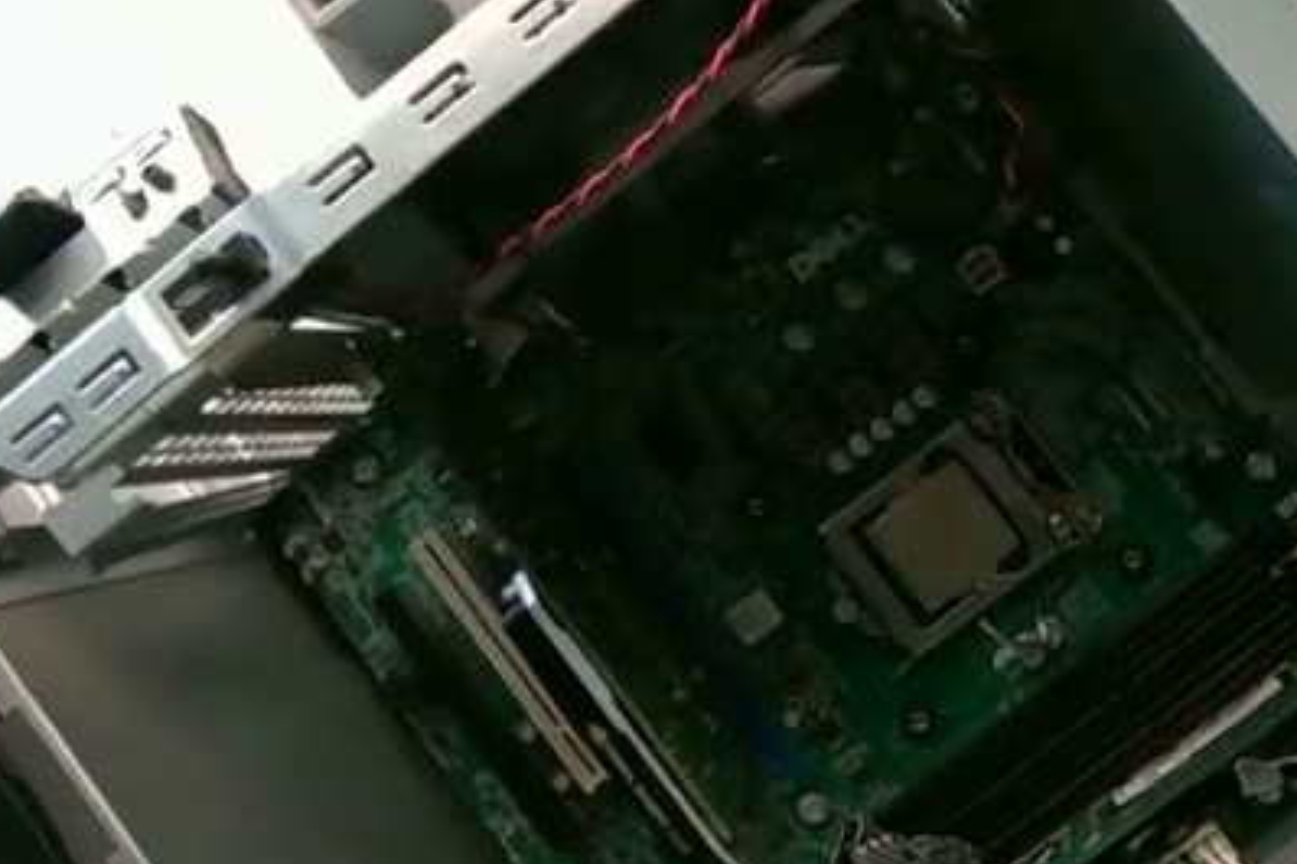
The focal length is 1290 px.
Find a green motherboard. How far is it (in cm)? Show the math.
Location: (835, 493)
Opposite edges: (473, 814), (1160, 301)
Span in the image = sqrt((1160 - 473)^2 + (814 - 301)^2) = 857 px
Real span ≈ 24.5 cm
Distance from the camera = focal length * real span / span in the image = 1290 * 24.5 / 857 = 36.9 cm
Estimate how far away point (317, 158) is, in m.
0.217
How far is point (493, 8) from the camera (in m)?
0.215
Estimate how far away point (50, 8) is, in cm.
40.5
